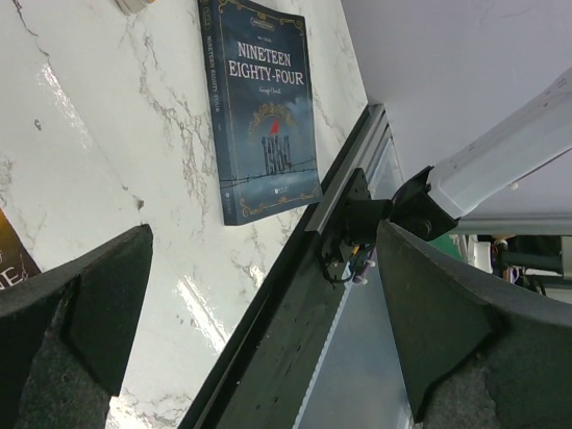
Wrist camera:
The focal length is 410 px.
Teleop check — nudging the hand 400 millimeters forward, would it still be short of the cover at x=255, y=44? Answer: No.
